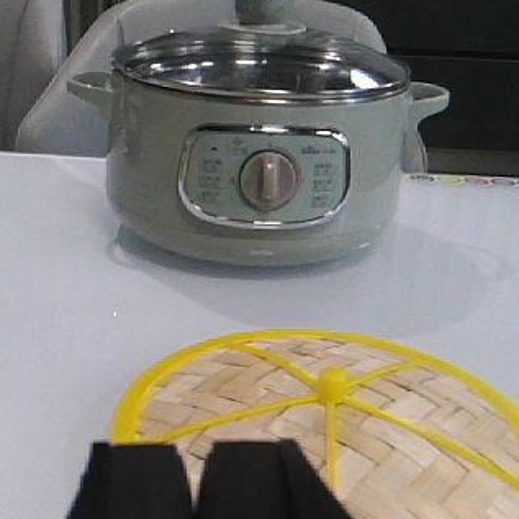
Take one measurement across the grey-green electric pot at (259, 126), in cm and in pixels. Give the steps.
Physical size ≈ 20.8 cm
Edges: (169, 249), (305, 29)
Size in the image = sqrt((305 - 169)^2 + (249 - 29)^2) = 259 px
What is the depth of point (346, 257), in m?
0.658
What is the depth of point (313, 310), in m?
0.571
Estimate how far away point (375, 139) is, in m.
0.588
